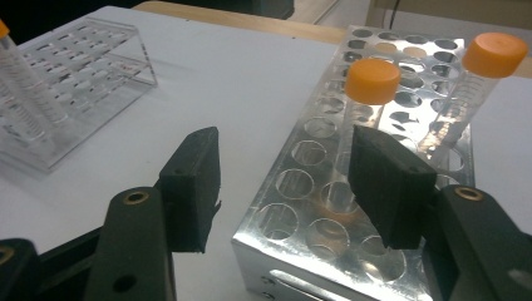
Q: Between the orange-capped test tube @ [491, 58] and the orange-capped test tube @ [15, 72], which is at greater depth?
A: orange-capped test tube @ [15, 72]
